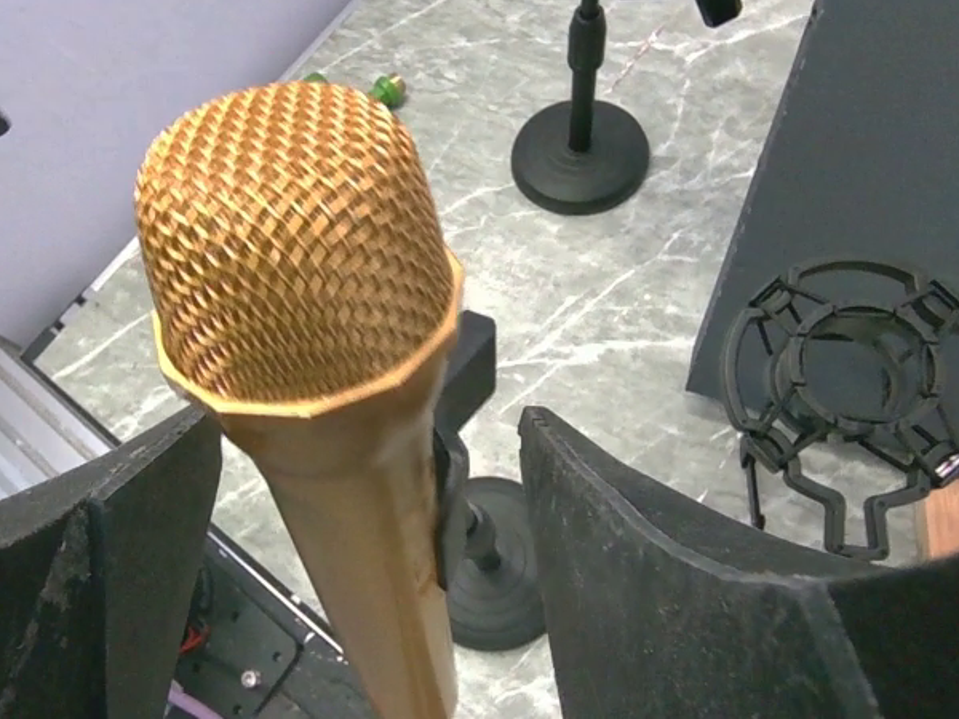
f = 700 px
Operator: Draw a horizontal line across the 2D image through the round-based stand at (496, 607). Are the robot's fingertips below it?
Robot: no
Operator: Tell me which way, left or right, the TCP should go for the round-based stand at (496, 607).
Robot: right
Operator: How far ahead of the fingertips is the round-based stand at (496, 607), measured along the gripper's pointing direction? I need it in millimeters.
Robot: 67 mm
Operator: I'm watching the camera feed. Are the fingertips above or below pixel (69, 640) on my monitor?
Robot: above
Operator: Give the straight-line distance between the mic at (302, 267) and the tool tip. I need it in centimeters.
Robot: 6.6 cm
